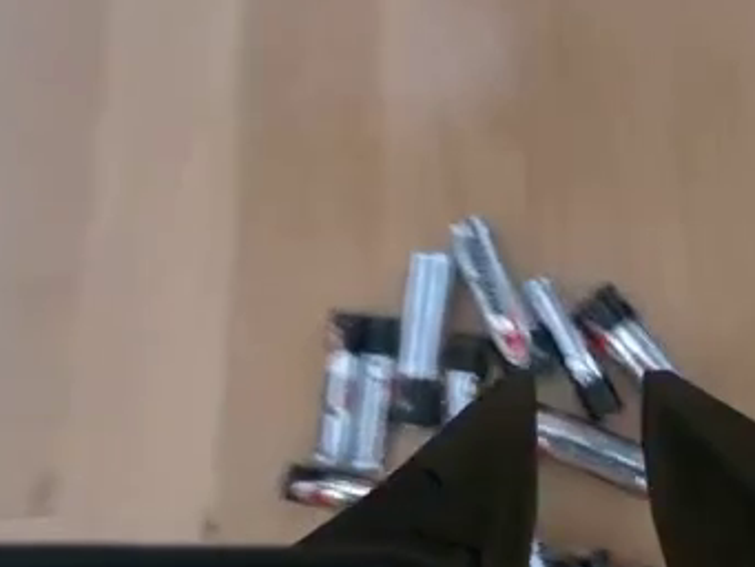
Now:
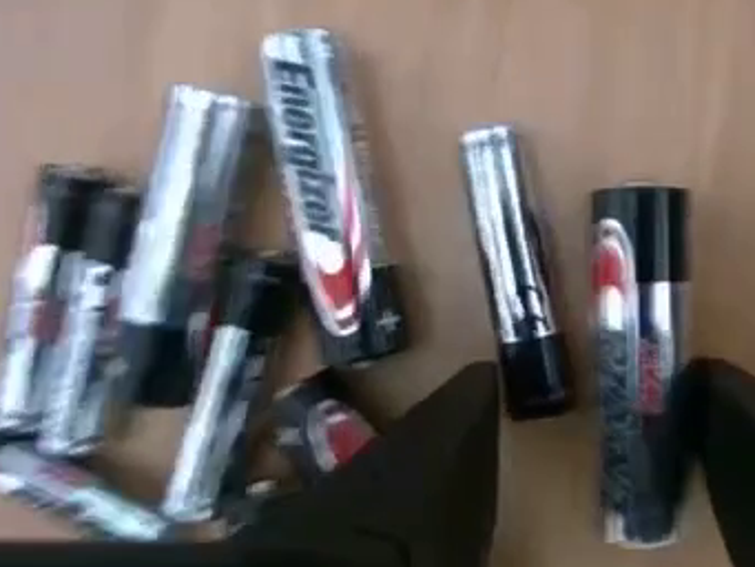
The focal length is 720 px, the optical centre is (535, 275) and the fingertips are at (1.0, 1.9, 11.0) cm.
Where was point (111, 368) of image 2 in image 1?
[394, 411]
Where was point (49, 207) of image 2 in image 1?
[345, 331]
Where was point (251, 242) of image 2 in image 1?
[461, 328]
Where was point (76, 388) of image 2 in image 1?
[377, 427]
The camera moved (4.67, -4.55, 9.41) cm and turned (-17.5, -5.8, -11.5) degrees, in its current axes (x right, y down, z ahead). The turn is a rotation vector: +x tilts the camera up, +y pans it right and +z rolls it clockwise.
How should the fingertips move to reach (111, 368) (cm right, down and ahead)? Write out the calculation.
In image 1: (394, 411)
Lens distortion: small
Corrected for the turn = (394, 411) rotated by (17.5, 5.8, 11.5) degrees = (467, 167)
Shift in x = 467 - 111 = 356 px
Pixels from centre = 467 - 535 = -68 px
Depth = (focal length * move right - pixels from centre * move ahead) / shift = (720 * 4.67 - (-68) * 9.41) / 356 = (3362.4 - (-639.88)) / 356 = 4002.28 / 356 = 11.2 cm
Right of the camera = (x - centre x) * depth / focal length = (111 - 535) * 11.2 / 720 = -6.6 cm
Down from the camera = (y - centre y) * depth / focal length = (368 - 275) * 11.2 / 720 = 1.4 cm
Offset = (right, down, depth) - fingertips = (-6.6, 1.4, 11.2) - (1.0, 1.9, 11.0) = (-7.6, -0.5, 0.2) cm
Is that point where the fingertips would close? no
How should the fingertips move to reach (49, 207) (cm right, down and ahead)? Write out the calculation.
In image 1: (345, 331)
Lens distortion: small
Corrected for the turn = (345, 331) rotated by (17.5, 5.8, 11.5) degrees = (432, 78)
Shift in x = 432 - 49 = 383 px
Pixels from centre = 432 - 535 = -103 px
Depth = (focal length * move right - pixels from centre * move ahead) / shift = (720 * 4.67 - (-103) * 9.41) / 383 = (3362.4 - (-969.23)) / 383 = 4331.63 / 383 = 11.3 cm
Right of the camera = (x - centre x) * depth / focal length = (49 - 535) * 11.3 / 720 = -7.6 cm
Down from the camera = (y - centre y) * depth / focal length = (207 - 275) * 11.3 / 720 = -1.1 cm
Offset = (right, down, depth) - fingertips = (-7.6, -1.1, 11.3) - (1.0, 1.9, 11.0) = (-8.6, -3.0, 0.3) cm
Is that point where the fingertips would close? no
